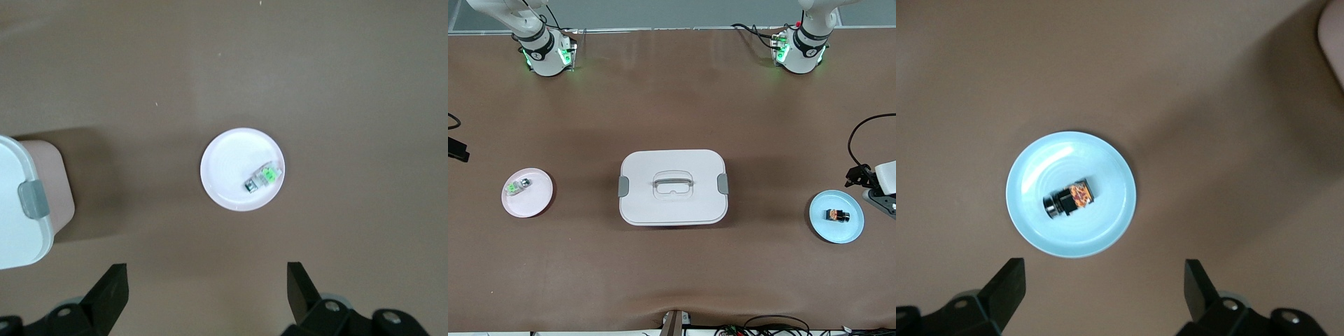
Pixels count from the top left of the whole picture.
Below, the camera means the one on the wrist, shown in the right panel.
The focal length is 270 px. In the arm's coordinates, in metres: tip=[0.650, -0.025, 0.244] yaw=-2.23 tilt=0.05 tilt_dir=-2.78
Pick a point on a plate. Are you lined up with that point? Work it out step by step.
Plate: at (1071, 235)
Going straight down, the gripper lands at: (1107, 194)
Gap right in the image ≈ -0.057 m
Gap up in the image ≈ -0.062 m
Image right, in the arm's axes = (cos(yaw), sin(yaw)) = (cos(-2.23), sin(-2.23)) = (-0.612, -0.790)
Image up, in the arm's axes = (-sin(yaw), cos(yaw)) = (0.790, -0.612)
Move = gap right × image right + gap up × image up = -0.057 × (-0.612, -0.790) + (-0.062) × (0.790, -0.612) = (-0.014, 0.083) m
Target = tip + move = (0.650, -0.025) + (-0.014, 0.083) = (0.636, 0.058) m
Length of the move = √((-0.014)² + 0.083²) = 0.084 m
Lined up (within 0.02 m)? 0.084 ≥ 0.02, so no
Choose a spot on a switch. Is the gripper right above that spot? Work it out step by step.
Switch: at (1071, 199)
Going straight down, the gripper lands at: (1107, 194)
Gap right in the image ≈ -0.051 m
Gap up in the image ≈ 0.000 m
Image right, in the arm's axes = (cos(yaw), sin(yaw)) = (cos(-2.23), sin(-2.23)) = (-0.612, -0.790)
Image up, in the arm's axes = (-sin(yaw), cos(yaw)) = (0.790, -0.612)
Move = gap right × image right + gap up × image up = -0.051 × (-0.612, -0.790) + 0.000 × (0.790, -0.612) = (0.031, 0.040) m
Target = tip + move = (0.650, -0.025) + (0.031, 0.040) = (0.681, 0.015) m
Length of the move = √(0.031² + 0.040²) = 0.051 m
Lined up (within 0.02 m)? 0.051 ≥ 0.02, so no
